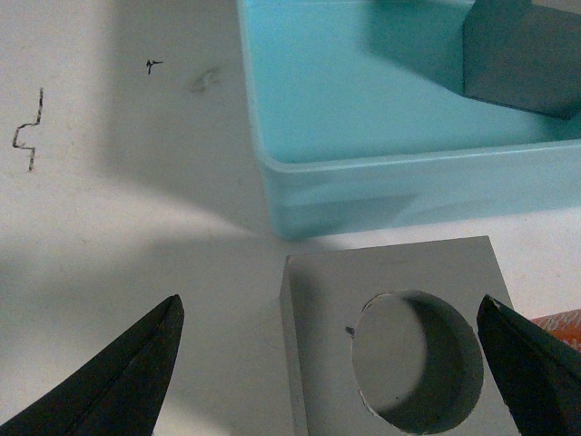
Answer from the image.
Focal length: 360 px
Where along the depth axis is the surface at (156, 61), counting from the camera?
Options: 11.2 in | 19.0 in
11.2 in
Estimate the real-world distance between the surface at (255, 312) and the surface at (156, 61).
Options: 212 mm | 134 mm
212 mm
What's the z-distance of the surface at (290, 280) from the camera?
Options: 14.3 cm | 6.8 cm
14.3 cm
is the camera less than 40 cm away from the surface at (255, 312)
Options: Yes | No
Yes
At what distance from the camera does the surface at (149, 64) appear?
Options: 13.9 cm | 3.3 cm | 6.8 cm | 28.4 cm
28.4 cm
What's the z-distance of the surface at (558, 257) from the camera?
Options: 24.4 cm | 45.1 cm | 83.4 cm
24.4 cm
